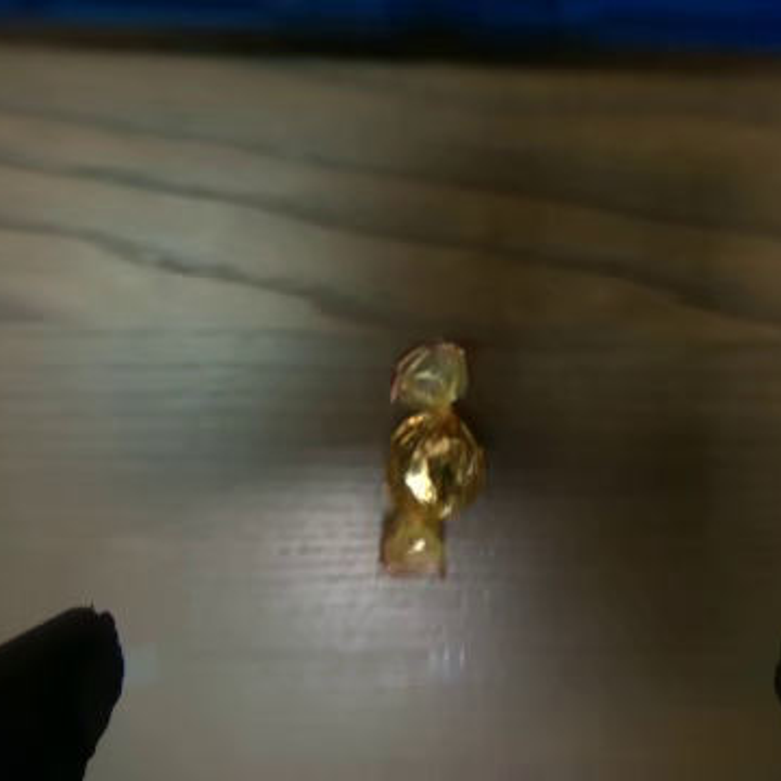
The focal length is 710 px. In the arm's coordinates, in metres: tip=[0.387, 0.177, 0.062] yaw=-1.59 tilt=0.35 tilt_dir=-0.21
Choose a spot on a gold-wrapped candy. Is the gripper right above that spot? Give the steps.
Gold-wrapped candy: at (432, 461)
Spot straight below the gripper: (442, 493)
Gap right in the image ≈ -0.002 m
Gap up in the image ≈ 0.007 m
Image right, in the arm's axes = (cos(yaw), sin(yaw)) = (cos(-1.59), sin(-1.59)) = (-0.019, -1.000)
Image up, in the arm's axes = (-sin(yaw), cos(yaw)) = (1.000, -0.019)
Move = gap right * image right + gap up * image up = -0.002 * (-0.019, -1.000) + 0.007 * (1.000, -0.019) = (0.007, 0.002) m
New position = tip + move = (0.387, 0.177) + (0.007, 0.002) = (0.394, 0.179) m
Length of the move = sqrt(0.007^2 + 0.002^2) = 0.007 m
Lined up (within 0.02 m)? 0.007 < 0.02, so yes
